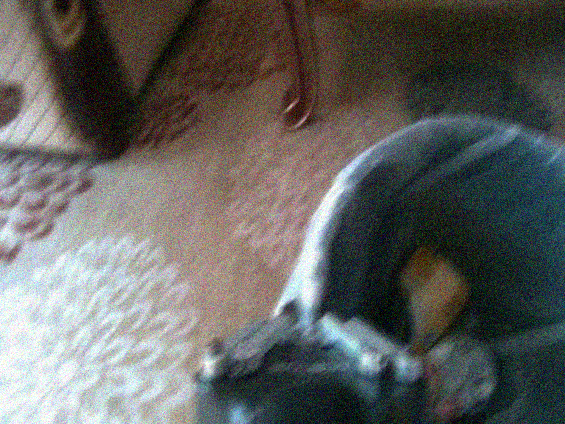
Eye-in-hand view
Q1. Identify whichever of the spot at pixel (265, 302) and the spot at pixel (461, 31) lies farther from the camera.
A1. spot at pixel (461, 31)

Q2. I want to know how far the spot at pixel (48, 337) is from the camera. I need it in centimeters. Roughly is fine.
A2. 53

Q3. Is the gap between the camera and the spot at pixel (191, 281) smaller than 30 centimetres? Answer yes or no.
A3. No

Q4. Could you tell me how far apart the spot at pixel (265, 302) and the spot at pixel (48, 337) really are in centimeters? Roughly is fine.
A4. 41

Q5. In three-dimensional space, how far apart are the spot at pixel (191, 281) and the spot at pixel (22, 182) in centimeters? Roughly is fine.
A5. 57

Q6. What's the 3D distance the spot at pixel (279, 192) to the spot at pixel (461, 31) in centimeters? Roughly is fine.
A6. 83

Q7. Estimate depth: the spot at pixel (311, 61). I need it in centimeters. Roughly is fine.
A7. 70

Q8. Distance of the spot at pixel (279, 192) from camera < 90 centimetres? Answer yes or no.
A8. Yes

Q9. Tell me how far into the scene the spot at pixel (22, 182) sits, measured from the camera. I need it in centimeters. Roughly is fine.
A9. 76

